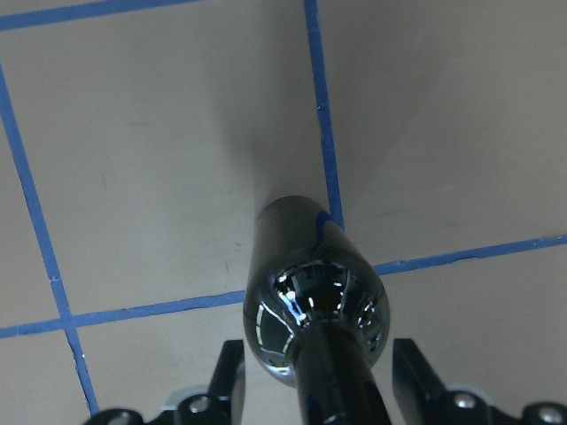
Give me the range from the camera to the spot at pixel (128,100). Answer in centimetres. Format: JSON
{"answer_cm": 31.5}
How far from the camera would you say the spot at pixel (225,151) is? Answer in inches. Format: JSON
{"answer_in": 12.9}
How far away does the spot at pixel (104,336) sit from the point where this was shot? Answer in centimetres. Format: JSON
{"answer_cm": 35.5}
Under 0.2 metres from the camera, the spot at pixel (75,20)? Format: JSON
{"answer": false}
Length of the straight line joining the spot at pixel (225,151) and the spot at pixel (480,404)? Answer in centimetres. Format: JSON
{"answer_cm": 26.1}
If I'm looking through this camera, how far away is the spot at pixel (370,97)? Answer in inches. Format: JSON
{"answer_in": 12.9}
